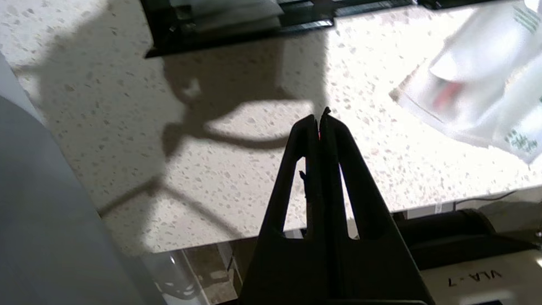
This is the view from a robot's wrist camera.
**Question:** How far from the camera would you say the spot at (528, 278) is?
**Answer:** 14.8 inches.

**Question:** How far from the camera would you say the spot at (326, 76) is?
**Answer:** 8.8 inches.

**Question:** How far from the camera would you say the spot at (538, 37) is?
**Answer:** 7.6 inches.

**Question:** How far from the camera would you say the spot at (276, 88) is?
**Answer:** 8.9 inches.

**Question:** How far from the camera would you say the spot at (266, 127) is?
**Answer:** 9.5 inches.

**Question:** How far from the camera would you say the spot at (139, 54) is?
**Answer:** 8.4 inches.

